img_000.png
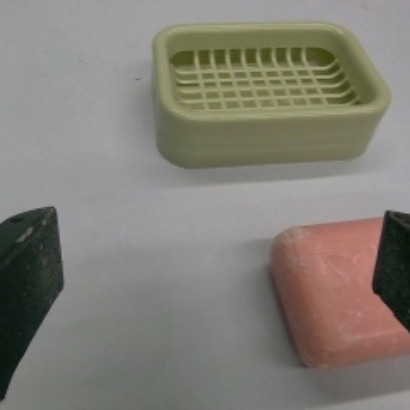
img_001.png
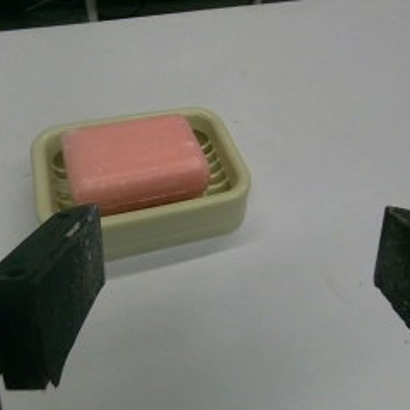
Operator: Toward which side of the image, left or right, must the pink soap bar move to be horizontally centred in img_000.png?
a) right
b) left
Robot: b)
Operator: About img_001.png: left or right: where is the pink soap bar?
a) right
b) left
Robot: b)
